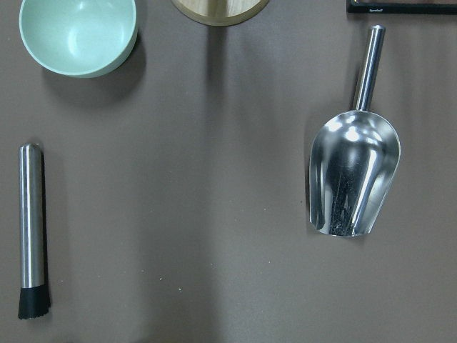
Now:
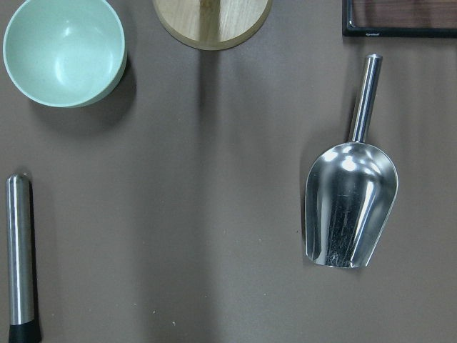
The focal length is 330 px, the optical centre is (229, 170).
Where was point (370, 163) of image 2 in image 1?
[373, 133]
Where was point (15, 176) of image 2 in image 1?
[28, 144]
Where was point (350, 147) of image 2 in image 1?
[353, 117]
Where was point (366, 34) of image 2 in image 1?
[370, 10]
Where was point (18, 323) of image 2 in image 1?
[29, 286]
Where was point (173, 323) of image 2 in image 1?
[180, 289]
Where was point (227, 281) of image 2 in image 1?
[232, 249]
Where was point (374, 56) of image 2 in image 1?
[377, 26]
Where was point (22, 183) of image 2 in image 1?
[34, 151]
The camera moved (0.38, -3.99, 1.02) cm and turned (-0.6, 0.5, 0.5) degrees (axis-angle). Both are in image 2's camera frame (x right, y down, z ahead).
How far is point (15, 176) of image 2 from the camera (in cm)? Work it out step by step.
Match in image 1: (28, 144)
Lens distortion: small
Without the rotation = (28, 144) rotated by (0.6, -0.5, -0.5) degrees = (24, 142)
Shift in y = 142 - 176 = -34 px
Pixels from centre = 142 - 170 = -28 px
Depth = (focal length * move down - pixels from centre * move ahead) / shift = (330 * (-3.99) - (-28) * 1.02) / (-34) = (-1316.7 - (-28.56)) / (-34) = -1288.14 / (-34) = 37.9 cm
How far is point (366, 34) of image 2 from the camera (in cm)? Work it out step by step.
Match in image 1: (370, 10)
Lens distortion: small
Without the rotation = (370, 10) rotated by (0.6, -0.5, -0.5) degrees = (366, 5)
Shift in y = 5 - 34 = -29 px
Pixels from centre = 5 - 170 = -165 px
Depth = (focal length * move down - pixels from centre * move ahead) / shift = (330 * (-3.99) - (-165) * 1.02) / (-29) = (-1316.7 - (-168.3)) / (-29) = -1148.4 / (-29) = 39.6 cm
